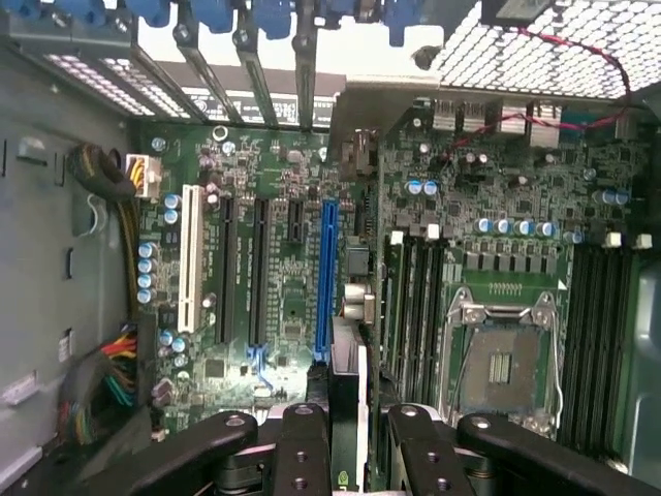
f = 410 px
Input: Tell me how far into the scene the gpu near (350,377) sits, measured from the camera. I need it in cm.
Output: 12.3
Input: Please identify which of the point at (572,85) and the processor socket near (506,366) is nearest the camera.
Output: point at (572,85)
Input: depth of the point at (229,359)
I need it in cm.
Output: 25.4
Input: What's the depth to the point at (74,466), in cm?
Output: 16.7
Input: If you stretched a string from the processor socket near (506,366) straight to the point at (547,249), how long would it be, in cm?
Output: 8.0
